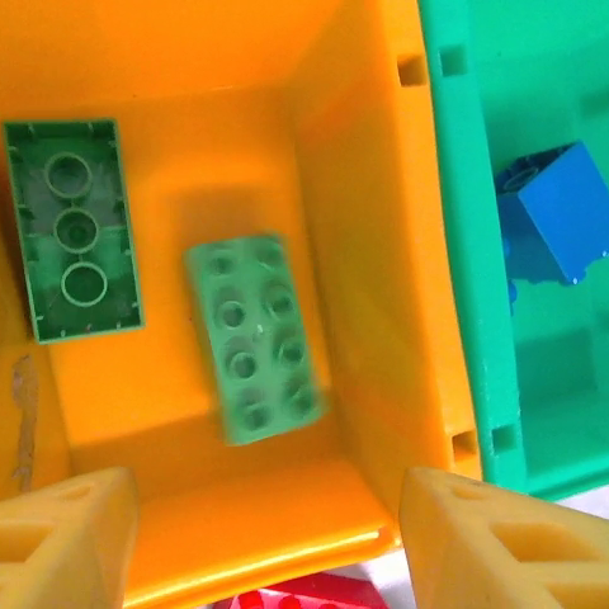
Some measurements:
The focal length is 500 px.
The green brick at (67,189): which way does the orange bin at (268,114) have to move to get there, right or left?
Left.
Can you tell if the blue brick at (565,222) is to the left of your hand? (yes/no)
No.
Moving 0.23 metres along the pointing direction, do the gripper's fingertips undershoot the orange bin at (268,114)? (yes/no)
No.
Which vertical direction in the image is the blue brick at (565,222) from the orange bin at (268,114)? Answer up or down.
Down.
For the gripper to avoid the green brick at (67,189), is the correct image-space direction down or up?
Down.
